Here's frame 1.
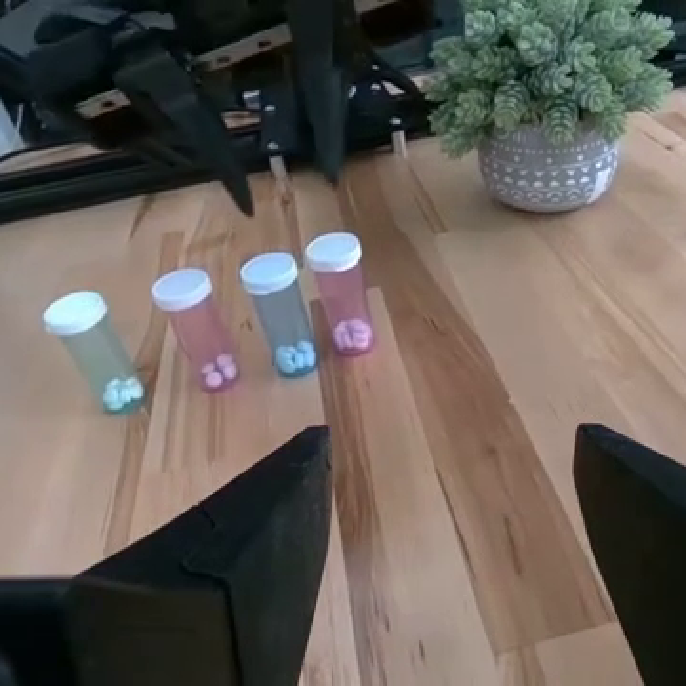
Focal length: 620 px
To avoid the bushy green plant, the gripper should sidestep left.
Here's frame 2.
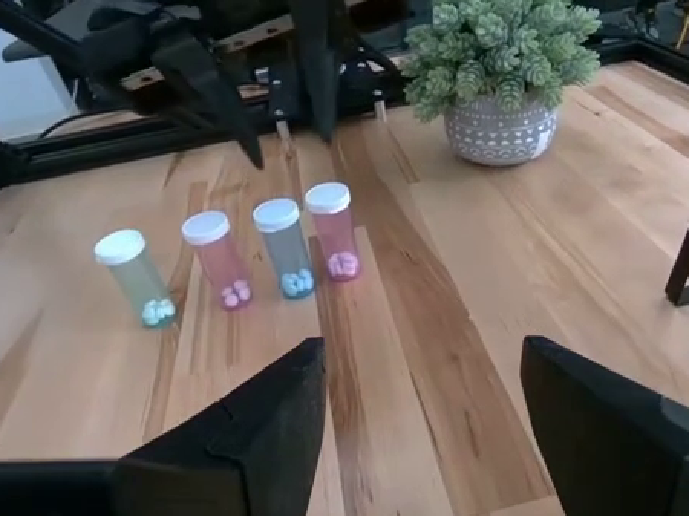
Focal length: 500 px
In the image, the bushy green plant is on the right.
